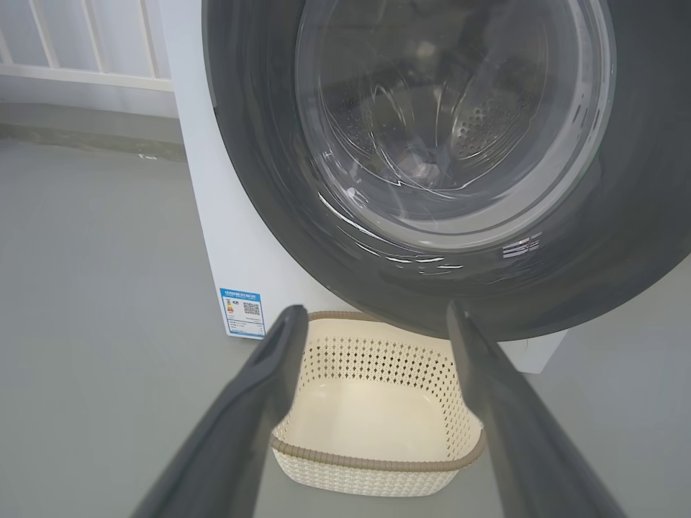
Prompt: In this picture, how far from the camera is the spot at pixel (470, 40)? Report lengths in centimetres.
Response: 35.1

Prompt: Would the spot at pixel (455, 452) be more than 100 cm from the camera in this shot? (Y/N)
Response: N

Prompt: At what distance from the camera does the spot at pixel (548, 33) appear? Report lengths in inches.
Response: 12.6

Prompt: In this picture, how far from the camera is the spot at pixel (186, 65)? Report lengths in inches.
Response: 15.2

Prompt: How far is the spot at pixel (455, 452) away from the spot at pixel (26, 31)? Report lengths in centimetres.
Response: 162.7

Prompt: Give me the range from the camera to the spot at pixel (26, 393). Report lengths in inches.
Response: 22.6

